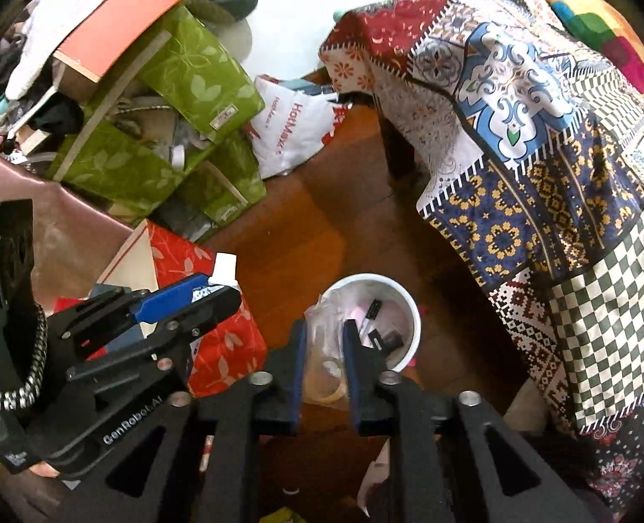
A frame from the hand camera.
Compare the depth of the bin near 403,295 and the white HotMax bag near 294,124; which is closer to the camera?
The bin
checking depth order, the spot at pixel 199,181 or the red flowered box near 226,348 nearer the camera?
The red flowered box near 226,348
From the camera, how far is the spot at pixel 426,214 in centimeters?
25.7 cm
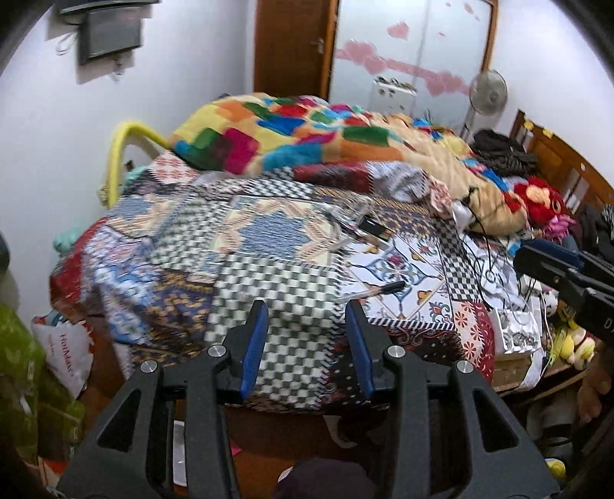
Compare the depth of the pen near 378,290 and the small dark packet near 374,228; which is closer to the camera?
The pen
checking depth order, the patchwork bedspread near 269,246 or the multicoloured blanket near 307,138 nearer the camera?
The patchwork bedspread
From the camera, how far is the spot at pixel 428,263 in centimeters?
41.1 cm
